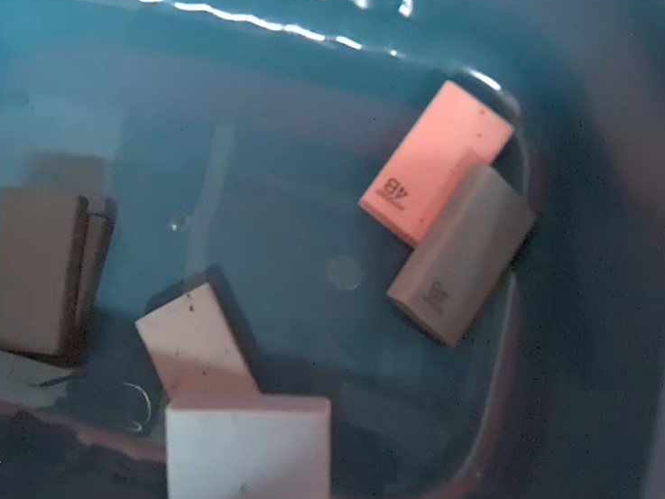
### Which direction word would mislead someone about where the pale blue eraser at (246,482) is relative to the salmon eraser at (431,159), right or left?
Right.

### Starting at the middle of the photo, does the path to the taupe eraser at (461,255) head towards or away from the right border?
Towards.

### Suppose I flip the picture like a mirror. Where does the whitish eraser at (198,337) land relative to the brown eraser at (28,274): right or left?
Left.

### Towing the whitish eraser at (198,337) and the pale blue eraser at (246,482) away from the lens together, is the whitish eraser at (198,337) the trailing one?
No.

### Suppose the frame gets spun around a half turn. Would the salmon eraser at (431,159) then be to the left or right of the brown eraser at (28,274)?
Left.

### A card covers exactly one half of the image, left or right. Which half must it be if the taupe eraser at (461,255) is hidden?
Right.

